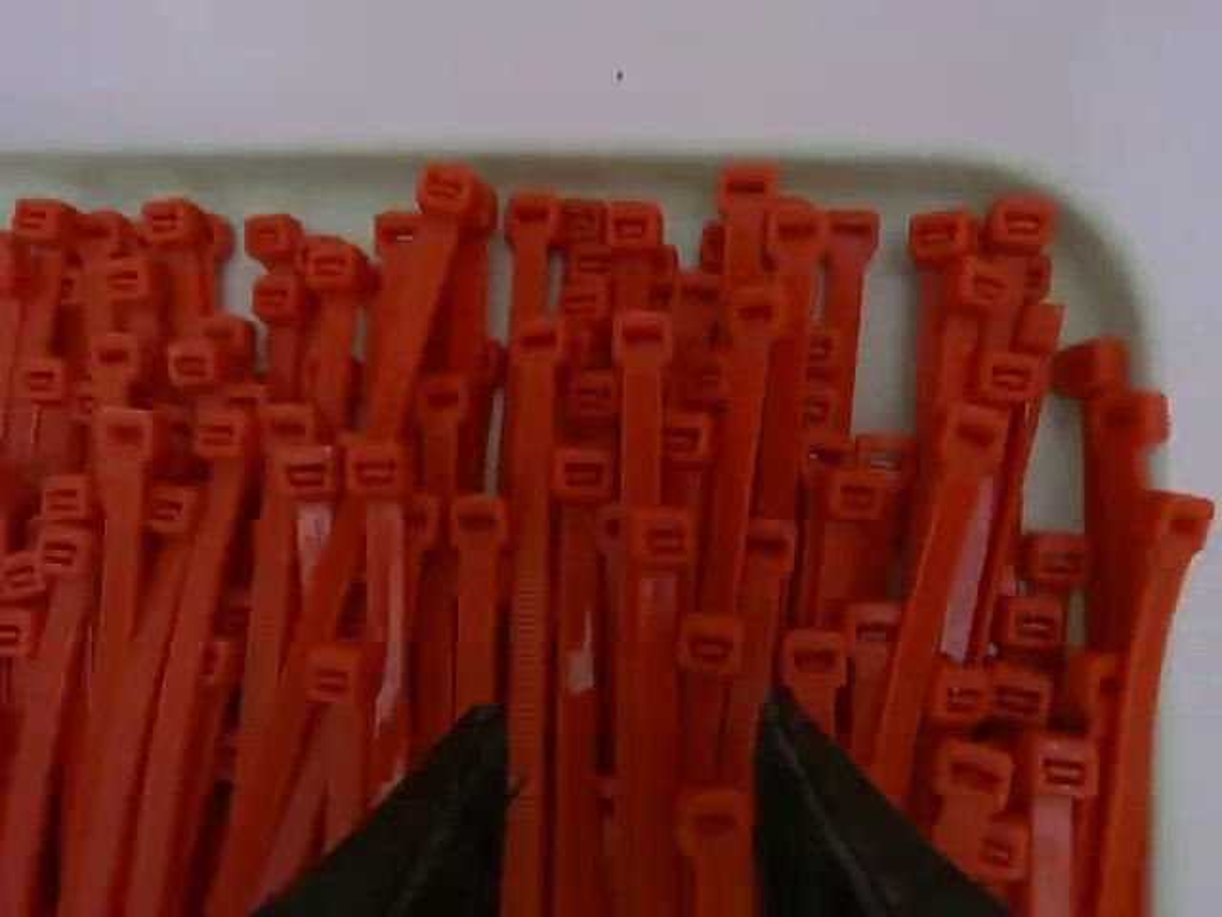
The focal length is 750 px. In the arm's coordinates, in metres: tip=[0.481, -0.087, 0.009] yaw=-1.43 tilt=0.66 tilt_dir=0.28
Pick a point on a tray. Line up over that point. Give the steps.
Tray: pixel (289, 182)
Going straight down, the gripper lands at: (640, 721)
Gap right in the picture ≈ -0.066 m
Gap up in the picture ≈ 0.095 m
Picture right, in the arm's axes = (cos(yaw), sin(yaw)) = (cos(-1.43), sin(-1.43)) = (0.140, -0.990)
Picture up, in the arm's axes = (-sin(yaw), cos(yaw)) = (0.990, 0.140)
Move = gap right * picture right + gap up * picture up = -0.066 * (0.140, -0.990) + 0.095 * (0.990, 0.140) = (0.085, 0.079) m
Target = tip + move = (0.481, -0.087) + (0.085, 0.079) = (0.566, -0.008) m
Distance to move = sqrt(0.085^2 + 0.079^2) = 0.116 m
Lined up before moving (within 0.02 m)? 0.116 >= 0.02, so no
